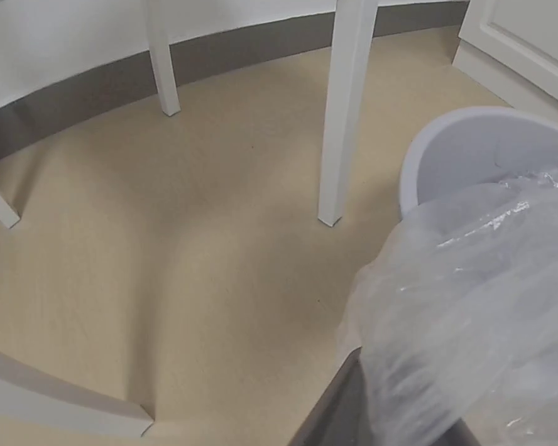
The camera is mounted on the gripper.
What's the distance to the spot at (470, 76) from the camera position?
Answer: around 26.3 inches
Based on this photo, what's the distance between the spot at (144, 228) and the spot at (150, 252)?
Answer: around 1.6 inches
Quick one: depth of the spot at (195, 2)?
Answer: around 21.1 inches
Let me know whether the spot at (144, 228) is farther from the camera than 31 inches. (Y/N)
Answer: N
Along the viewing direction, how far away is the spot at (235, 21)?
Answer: around 23.6 inches
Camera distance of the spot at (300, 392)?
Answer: around 12.9 inches
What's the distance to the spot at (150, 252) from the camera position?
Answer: around 17.0 inches
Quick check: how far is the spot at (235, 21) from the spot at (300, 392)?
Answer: around 25.5 inches
